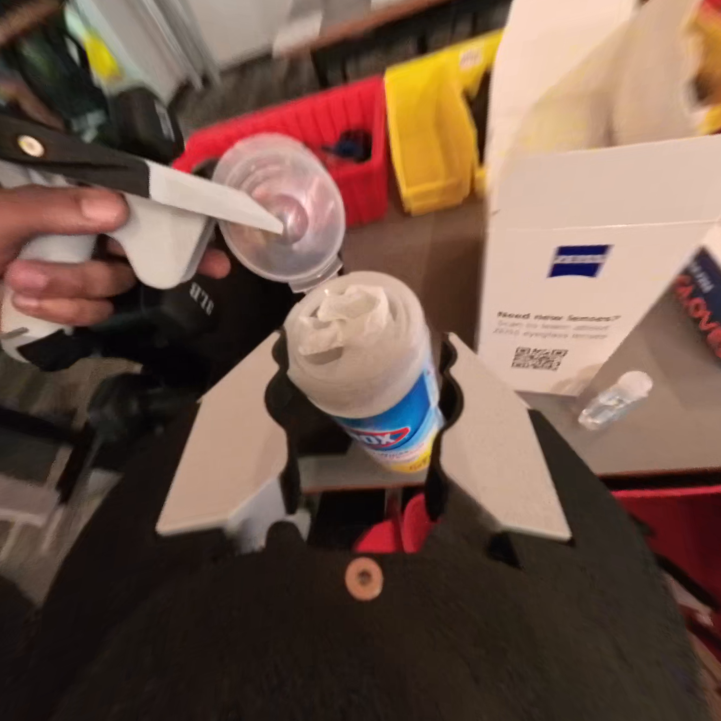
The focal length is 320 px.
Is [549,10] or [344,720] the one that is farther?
[549,10]

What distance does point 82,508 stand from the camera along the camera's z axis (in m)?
1.351

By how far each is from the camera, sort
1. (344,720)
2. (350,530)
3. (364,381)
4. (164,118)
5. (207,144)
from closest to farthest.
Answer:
(344,720), (364,381), (164,118), (350,530), (207,144)

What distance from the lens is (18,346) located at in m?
0.172

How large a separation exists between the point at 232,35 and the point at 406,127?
14.987 ft

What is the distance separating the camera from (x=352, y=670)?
41 millimetres

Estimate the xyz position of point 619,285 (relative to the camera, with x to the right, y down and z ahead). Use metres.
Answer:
(0.154, -0.045, 0.185)

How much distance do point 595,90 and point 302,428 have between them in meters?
0.445

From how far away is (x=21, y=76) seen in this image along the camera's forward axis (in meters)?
1.846

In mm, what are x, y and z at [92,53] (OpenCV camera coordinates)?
(-3137, -3597, 3754)

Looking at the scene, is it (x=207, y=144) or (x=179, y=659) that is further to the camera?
(x=207, y=144)

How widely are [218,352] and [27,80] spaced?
2893 mm

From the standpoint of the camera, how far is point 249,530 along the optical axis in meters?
0.066

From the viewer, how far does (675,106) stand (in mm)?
191

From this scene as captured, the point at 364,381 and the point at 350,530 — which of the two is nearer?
the point at 364,381

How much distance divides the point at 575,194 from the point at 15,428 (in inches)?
73.14

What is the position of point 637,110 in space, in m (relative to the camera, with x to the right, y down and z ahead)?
(0.214, -0.193, 0.240)

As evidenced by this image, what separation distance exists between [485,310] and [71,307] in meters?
0.252

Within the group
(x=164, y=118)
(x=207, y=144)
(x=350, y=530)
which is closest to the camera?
(x=164, y=118)

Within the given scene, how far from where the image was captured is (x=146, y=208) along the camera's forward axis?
15.5 centimetres

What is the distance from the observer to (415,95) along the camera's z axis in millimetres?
594

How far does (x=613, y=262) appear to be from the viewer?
173 millimetres

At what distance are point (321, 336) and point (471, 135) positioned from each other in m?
0.415
